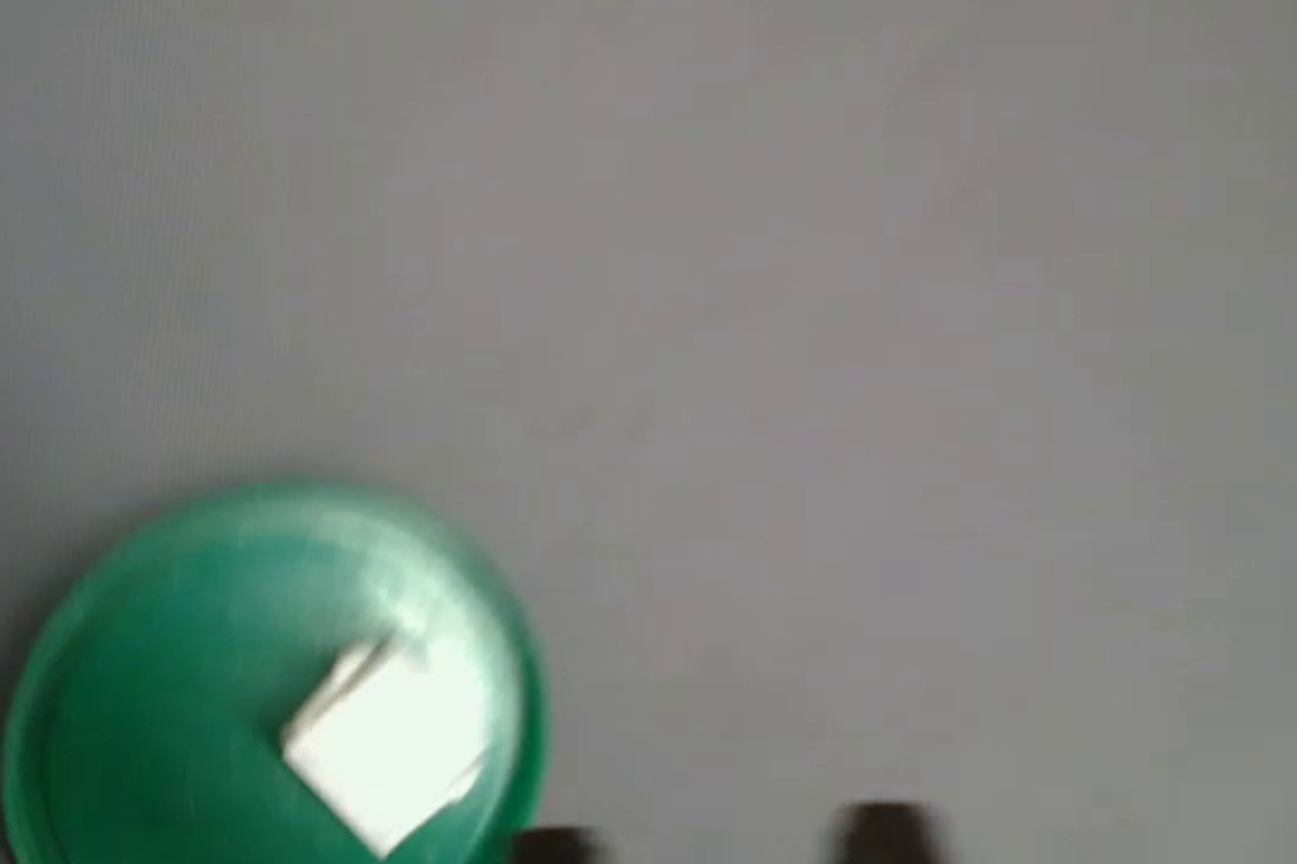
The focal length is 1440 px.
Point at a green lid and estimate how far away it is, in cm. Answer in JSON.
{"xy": [143, 753], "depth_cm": 24.4}
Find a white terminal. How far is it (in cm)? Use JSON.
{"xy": [386, 743], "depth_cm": 25.7}
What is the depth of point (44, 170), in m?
0.234
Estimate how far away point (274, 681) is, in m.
0.250
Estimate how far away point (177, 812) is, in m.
0.247
